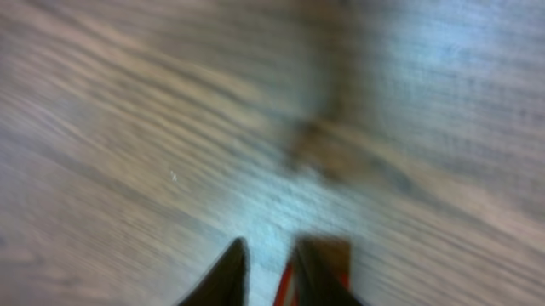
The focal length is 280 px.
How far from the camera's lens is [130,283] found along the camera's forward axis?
0.556 feet

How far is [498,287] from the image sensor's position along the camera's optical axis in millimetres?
110

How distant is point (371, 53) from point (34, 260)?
0.800ft

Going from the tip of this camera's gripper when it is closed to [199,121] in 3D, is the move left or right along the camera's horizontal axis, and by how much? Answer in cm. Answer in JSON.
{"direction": "left", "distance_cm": 3.0}

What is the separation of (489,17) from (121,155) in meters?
0.155

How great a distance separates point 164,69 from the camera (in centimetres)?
11.4

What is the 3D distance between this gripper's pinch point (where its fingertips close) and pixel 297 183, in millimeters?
33

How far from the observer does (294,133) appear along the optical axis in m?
0.110

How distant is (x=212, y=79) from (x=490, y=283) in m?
0.139

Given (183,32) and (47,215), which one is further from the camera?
(47,215)

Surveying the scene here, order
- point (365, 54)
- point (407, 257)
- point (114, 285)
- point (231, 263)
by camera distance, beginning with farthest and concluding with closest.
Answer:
1. point (114, 285)
2. point (407, 257)
3. point (365, 54)
4. point (231, 263)

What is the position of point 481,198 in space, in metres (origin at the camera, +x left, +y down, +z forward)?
(-0.077, 0.017, 0.100)

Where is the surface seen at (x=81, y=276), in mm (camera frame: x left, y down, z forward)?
(125, 83, 181)

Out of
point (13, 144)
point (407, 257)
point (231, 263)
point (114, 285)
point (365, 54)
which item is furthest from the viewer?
point (114, 285)

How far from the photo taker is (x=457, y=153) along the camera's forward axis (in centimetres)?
9.7

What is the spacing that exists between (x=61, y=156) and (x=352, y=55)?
0.155 meters

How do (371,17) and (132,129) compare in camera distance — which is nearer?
(371,17)

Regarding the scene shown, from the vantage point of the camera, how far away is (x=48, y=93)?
0.135 meters

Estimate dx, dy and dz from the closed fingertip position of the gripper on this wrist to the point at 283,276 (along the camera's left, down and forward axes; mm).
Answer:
(-7, 26, 40)

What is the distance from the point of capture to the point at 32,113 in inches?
5.59

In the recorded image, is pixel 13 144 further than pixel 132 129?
Yes

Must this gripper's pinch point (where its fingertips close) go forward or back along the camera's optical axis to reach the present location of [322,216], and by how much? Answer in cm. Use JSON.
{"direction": "forward", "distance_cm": 2.4}

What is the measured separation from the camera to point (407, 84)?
0.306 feet

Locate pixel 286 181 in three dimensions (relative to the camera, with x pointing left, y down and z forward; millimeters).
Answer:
(-7, 13, 118)

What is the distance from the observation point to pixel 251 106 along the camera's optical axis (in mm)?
110

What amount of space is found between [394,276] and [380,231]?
0.078 ft

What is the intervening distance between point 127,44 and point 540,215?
0.170 m
